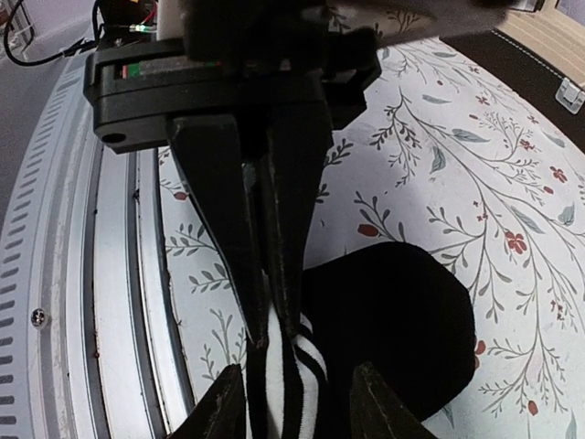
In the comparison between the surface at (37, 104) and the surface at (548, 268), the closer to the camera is the surface at (548, 268).
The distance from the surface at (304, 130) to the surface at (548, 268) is 16 cm.
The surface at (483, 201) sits 16 cm from the camera.
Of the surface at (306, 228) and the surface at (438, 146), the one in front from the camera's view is the surface at (306, 228).
